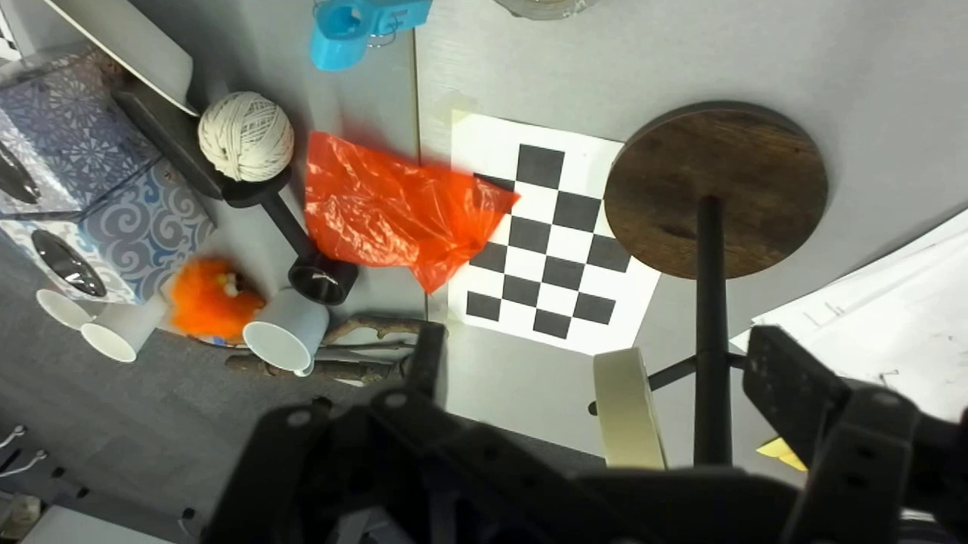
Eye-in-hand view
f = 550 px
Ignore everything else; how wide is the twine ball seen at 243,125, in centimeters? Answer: 8.0 cm
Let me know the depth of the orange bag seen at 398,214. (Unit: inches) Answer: 21.6 in
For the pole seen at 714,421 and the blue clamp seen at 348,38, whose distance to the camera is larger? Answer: The blue clamp
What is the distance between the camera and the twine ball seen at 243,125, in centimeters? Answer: 48.5 cm
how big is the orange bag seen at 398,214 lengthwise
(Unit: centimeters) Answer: 18.6 cm
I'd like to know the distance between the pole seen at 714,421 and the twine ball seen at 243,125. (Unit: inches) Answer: 17.2 in
